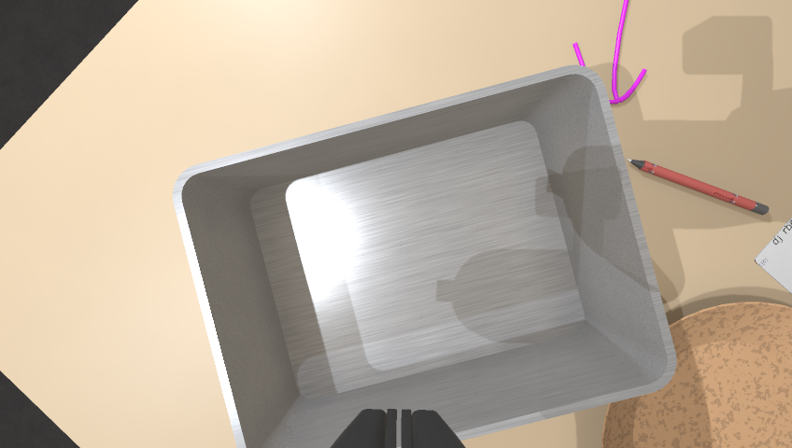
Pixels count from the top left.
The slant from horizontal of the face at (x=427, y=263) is 0 degrees.
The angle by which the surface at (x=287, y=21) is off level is 0 degrees.
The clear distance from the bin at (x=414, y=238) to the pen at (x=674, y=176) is 0.057 m.
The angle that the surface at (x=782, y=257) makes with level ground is 0 degrees.
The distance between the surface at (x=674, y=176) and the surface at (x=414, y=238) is 0.203 m.
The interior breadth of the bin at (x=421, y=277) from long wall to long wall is 0.169 m.
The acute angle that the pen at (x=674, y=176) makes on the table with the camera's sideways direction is 21 degrees.
